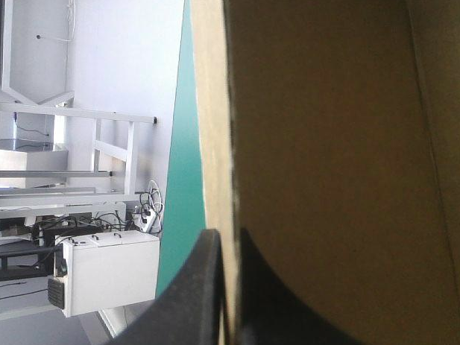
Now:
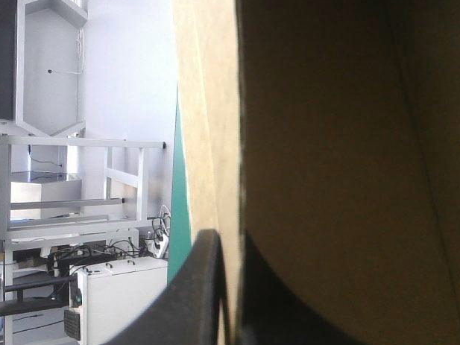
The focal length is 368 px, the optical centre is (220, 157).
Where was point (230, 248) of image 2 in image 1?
moved
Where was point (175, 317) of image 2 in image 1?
on the gripper
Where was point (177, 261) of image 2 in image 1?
[171, 237]
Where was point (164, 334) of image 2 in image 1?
on the gripper
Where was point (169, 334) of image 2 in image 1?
on the gripper
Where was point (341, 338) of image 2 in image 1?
on the gripper
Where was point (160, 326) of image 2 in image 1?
on the gripper
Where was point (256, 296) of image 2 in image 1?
on the gripper
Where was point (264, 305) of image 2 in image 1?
on the gripper
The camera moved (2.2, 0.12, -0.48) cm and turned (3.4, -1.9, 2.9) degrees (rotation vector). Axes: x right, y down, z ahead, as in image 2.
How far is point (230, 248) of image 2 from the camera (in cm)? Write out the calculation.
In image 1: it moved, so can't triangulate
Estimated depth: about 9.2 cm
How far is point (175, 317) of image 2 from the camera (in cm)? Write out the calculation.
In image 1: it moves with the camera, so can't triangulate
Estimated depth: about 7.0 cm
